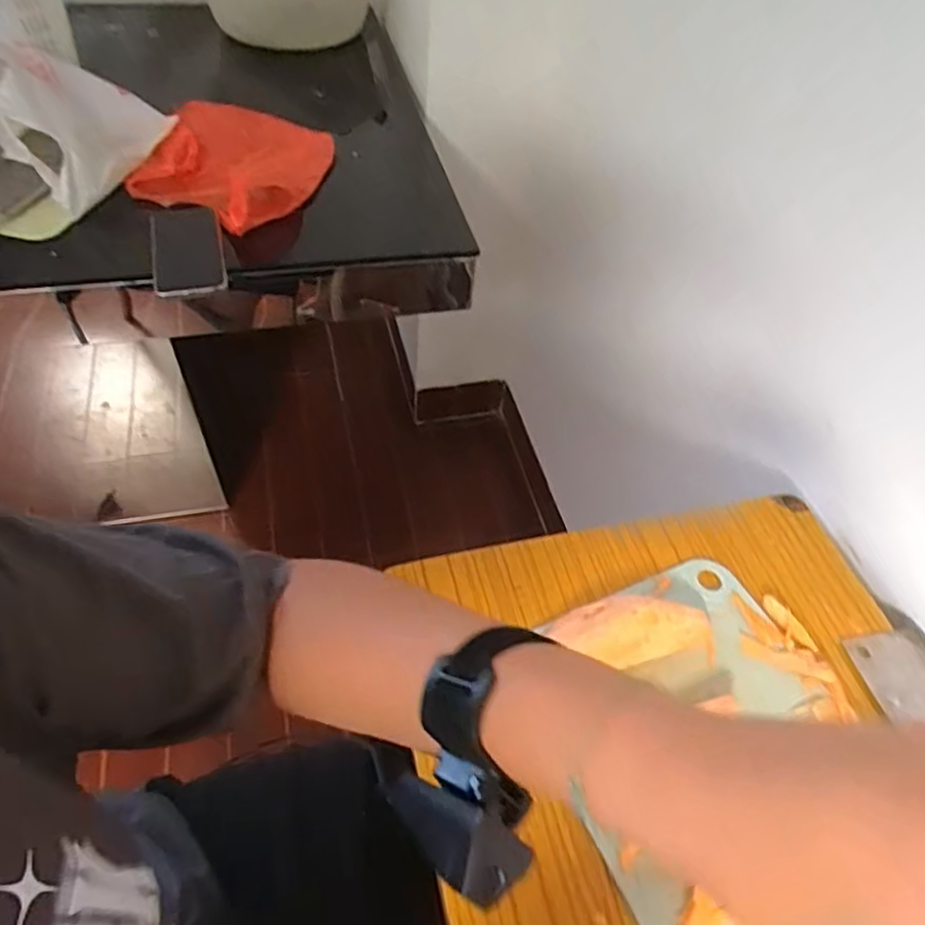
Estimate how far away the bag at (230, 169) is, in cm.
86.3
